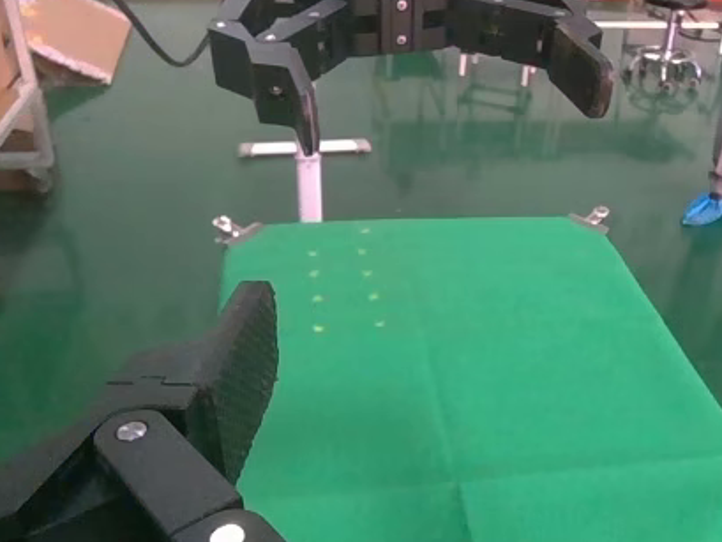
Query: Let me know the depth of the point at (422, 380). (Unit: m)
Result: It's roughly 0.898 m from the lens.
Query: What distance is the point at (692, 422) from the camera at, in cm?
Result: Approximately 79.9 cm.
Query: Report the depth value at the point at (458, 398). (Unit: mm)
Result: I'd estimate 866 mm.
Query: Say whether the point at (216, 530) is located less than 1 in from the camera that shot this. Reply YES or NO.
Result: NO.
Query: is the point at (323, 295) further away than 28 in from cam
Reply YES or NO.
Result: YES.
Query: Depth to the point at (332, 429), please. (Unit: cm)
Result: I'd estimate 84.6 cm.
